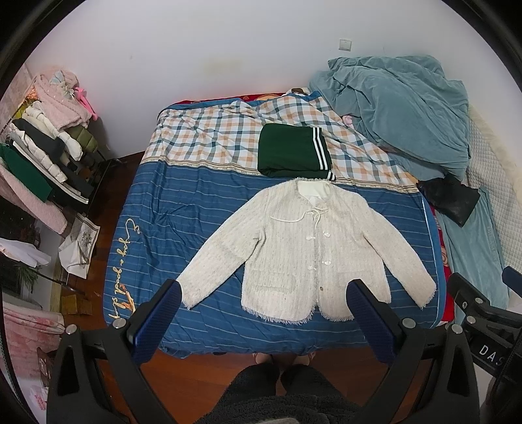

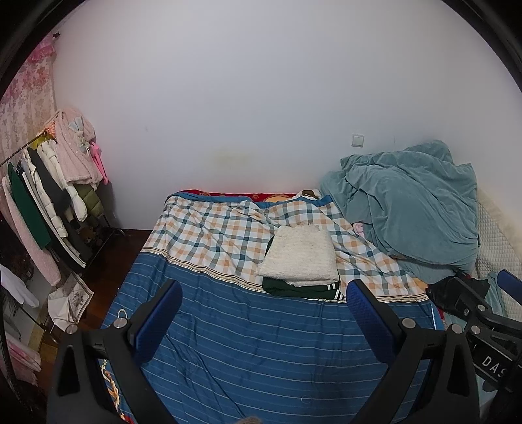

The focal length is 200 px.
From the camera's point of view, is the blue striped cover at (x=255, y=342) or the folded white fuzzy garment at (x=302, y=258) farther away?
the folded white fuzzy garment
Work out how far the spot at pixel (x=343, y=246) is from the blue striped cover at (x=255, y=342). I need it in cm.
56.6 centimeters
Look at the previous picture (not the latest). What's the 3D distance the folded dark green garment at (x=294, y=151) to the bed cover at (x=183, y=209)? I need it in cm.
49.9 centimeters
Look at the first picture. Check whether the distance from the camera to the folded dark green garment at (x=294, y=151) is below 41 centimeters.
no
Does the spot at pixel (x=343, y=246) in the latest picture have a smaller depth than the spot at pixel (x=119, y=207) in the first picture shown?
yes
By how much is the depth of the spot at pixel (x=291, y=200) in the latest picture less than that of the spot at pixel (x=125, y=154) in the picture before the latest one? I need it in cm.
38.3 centimeters
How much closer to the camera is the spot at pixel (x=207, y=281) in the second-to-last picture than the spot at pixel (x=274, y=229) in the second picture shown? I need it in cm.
39.8 centimeters
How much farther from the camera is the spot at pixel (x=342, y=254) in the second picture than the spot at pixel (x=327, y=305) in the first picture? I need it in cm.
29.8 centimeters
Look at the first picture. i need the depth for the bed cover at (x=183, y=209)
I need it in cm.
75.8 centimeters
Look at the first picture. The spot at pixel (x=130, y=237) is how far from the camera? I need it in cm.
69.9 centimeters
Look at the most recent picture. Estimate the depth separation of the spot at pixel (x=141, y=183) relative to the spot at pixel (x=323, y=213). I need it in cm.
30.4 centimeters
